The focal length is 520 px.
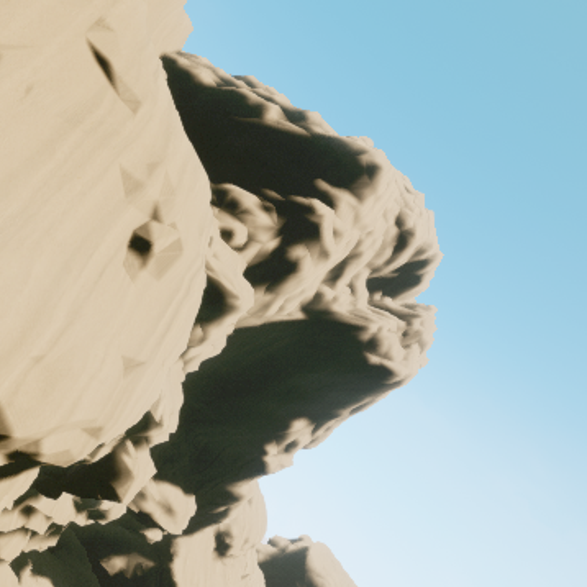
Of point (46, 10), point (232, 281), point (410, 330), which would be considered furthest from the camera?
point (410, 330)

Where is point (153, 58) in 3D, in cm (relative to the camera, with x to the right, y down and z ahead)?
(-379, -635, 1321)

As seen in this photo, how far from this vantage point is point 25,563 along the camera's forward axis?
35.6m

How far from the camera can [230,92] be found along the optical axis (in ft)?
98.6

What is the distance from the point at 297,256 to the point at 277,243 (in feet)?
5.01

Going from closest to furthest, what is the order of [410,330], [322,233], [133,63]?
[133,63], [322,233], [410,330]

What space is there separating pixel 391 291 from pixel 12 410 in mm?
36485

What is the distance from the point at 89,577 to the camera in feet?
156

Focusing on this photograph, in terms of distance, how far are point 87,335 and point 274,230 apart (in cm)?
1743

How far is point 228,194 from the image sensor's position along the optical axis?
26265mm

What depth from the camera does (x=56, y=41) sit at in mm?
9482

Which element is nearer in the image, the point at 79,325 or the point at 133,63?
the point at 79,325

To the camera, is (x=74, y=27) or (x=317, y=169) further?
(x=317, y=169)

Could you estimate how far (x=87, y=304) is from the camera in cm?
1094

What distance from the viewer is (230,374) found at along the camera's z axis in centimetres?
3706

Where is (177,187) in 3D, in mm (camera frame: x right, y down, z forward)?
(-2992, -2758, 13079)

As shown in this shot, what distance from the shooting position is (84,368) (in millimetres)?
10903

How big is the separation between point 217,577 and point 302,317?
27655 millimetres

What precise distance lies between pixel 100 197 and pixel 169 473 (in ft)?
107

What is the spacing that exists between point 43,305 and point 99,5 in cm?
664

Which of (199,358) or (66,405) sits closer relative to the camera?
(66,405)

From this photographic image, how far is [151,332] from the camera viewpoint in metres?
13.2

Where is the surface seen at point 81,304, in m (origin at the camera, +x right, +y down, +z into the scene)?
(-4.43, 0.17, 10.78)
